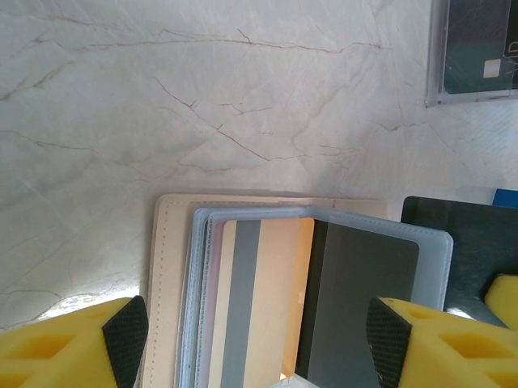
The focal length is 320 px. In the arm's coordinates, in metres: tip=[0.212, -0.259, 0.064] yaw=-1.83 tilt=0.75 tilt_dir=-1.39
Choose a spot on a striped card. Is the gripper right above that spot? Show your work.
Striped card: pixel (260, 307)
Where the gripper would land: (181, 267)
Gap right in the image ~ 0.036 m
Gap up in the image ~ -0.028 m
Image right, in the arm's axes = (cos(yaw), sin(yaw)) = (cos(-1.83), sin(-1.83)) = (-0.256, -0.967)
Image up, in the arm's axes = (-sin(yaw), cos(yaw)) = (0.967, -0.256)
Move = gap right * image right + gap up * image up = 0.036 * (-0.256, -0.967) + (-0.028) * (0.967, -0.256) = (-0.036, -0.028) m
New position = tip + move = (0.212, -0.259) + (-0.036, -0.028) = (0.176, -0.287) m
Length of the move = sqrt((-0.036)**2 + (-0.028)**2) = 0.046 m
Lined up (within 0.02 m)? 0.046 >= 0.02, so no
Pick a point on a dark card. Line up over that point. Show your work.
Dark card: pixel (355, 307)
Where the gripper would land: (181, 267)
Gap right in the image ~ 0.070 m
Gap up in the image ~ -0.027 m
Image right, in the arm's axes = (cos(yaw), sin(yaw)) = (cos(-1.83), sin(-1.83)) = (-0.256, -0.967)
Image up, in the arm's axes = (-sin(yaw), cos(yaw)) = (0.967, -0.256)
Move = gap right * image right + gap up * image up = 0.070 * (-0.256, -0.967) + (-0.027) * (0.967, -0.256) = (-0.044, -0.061) m
New position = tip + move = (0.212, -0.259) + (-0.044, -0.061) = (0.168, -0.320) m
Length of the move = sqrt((-0.044)**2 + (-0.061)**2) = 0.075 m
Already lined up (within 0.02 m)? 0.075 >= 0.02, so no
